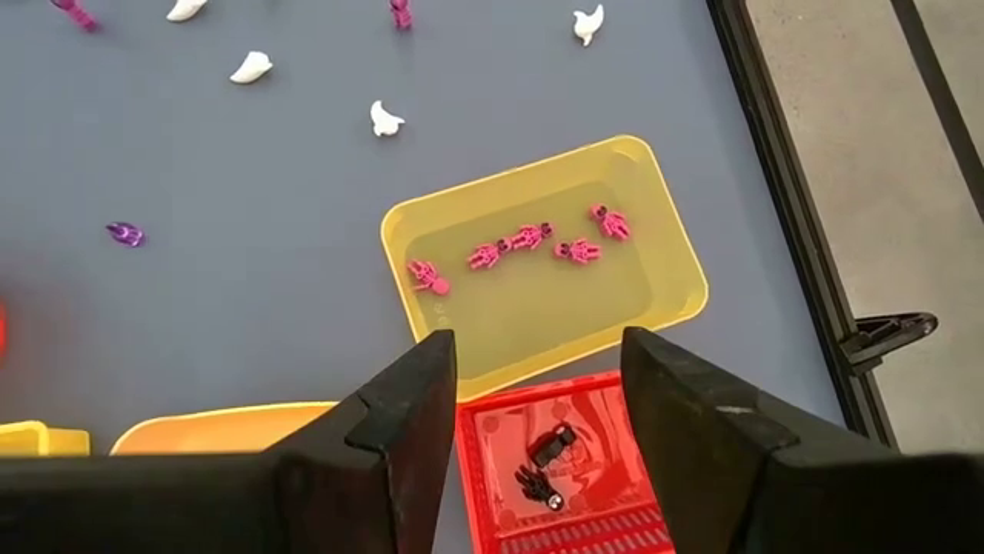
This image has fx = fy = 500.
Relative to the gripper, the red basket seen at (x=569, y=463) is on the right.
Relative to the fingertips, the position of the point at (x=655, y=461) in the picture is lower.
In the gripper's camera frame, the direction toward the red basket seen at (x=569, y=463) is down.
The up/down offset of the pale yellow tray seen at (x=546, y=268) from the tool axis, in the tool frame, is 7.1 cm down.
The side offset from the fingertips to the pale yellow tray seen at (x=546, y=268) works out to 3.1 cm to the right.
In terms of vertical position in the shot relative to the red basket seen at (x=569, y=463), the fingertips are further up.
